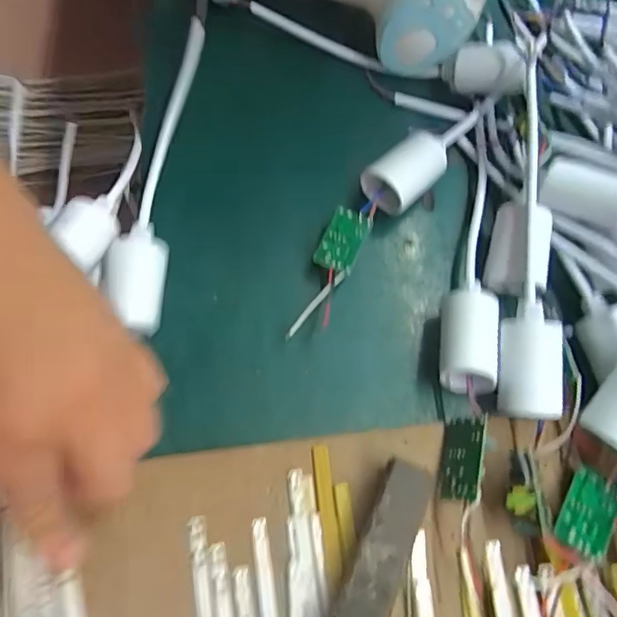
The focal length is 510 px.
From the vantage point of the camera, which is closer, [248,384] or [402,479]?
[402,479]

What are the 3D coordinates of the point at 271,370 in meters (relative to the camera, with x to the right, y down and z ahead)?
(-0.018, 0.031, 0.255)

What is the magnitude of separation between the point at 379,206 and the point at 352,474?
0.466 feet

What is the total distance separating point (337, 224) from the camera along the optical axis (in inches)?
10.83

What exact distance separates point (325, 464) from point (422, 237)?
0.135 meters

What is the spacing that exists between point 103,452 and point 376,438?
0.402 ft

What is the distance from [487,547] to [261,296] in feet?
0.507

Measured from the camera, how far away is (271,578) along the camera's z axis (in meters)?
0.220

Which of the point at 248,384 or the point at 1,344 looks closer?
the point at 1,344

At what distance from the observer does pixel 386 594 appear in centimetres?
20.8

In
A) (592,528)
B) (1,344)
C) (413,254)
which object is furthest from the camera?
(413,254)

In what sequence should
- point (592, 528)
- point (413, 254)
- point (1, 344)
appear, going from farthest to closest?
point (413, 254) > point (592, 528) > point (1, 344)

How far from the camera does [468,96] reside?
32.4 centimetres

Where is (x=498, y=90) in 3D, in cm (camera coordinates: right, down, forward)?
(11.6, -13.3, 31.1)

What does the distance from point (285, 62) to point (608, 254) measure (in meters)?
0.221

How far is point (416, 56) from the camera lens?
314 millimetres

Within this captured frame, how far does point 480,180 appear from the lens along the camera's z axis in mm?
302

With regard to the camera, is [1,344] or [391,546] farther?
[391,546]

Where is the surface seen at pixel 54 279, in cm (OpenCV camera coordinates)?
(-9.8, -1.1, 19.5)

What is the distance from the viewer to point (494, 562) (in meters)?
0.222

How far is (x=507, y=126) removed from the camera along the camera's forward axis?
0.318 m

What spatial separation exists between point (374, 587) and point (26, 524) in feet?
0.452

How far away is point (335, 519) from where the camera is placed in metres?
0.232
